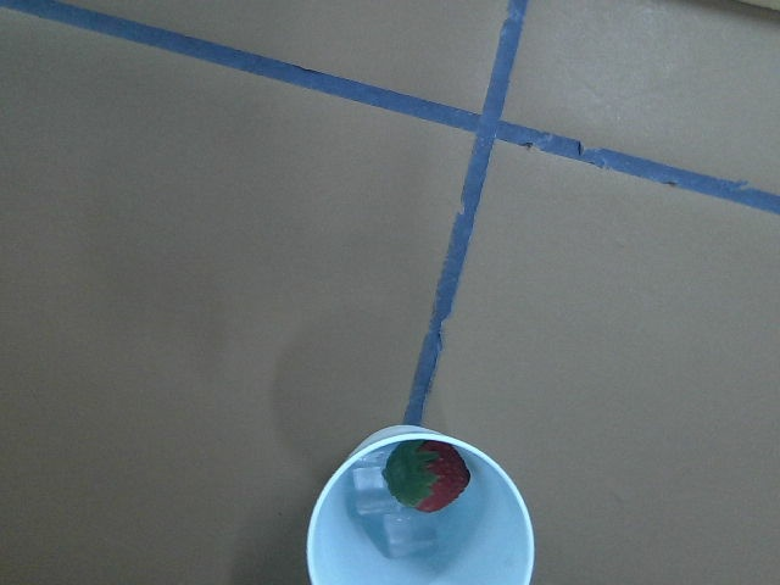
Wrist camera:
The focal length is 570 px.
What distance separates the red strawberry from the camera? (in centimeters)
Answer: 25.5 cm
